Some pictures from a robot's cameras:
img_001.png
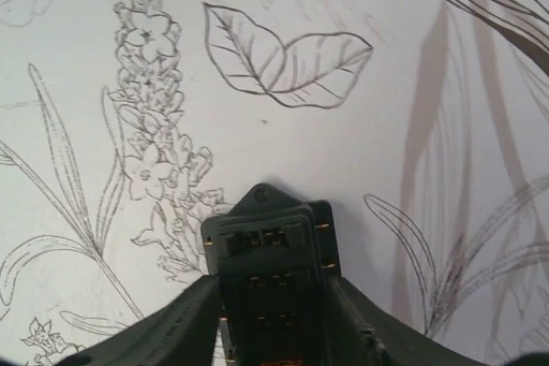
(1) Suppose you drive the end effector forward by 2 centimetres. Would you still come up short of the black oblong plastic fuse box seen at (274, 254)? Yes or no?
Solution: no
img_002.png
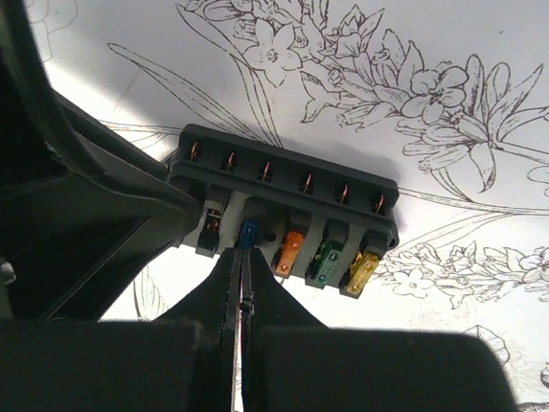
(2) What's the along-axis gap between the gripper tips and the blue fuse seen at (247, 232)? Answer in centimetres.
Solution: 0.7
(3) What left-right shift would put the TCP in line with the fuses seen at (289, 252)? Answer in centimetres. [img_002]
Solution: 2.3 right
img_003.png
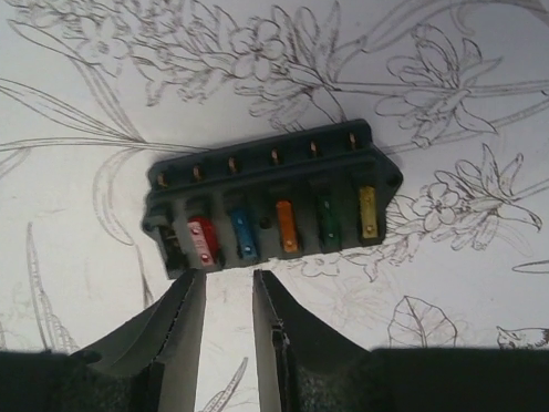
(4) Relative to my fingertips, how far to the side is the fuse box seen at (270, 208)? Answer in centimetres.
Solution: 1.9 right
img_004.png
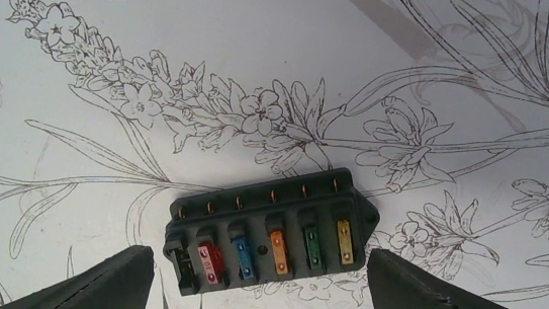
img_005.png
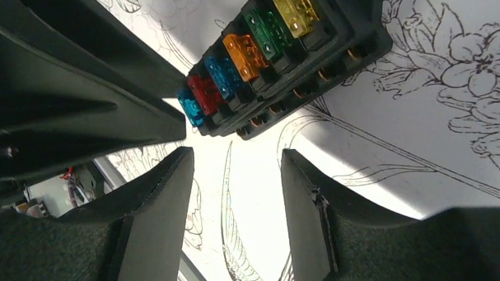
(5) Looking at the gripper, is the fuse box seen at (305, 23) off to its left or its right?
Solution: right
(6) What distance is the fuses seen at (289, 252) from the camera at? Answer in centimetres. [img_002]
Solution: 14.6
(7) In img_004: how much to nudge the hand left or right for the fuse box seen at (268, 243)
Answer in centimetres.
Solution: 0.7 right
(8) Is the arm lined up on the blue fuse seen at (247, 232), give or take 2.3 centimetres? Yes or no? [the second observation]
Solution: yes
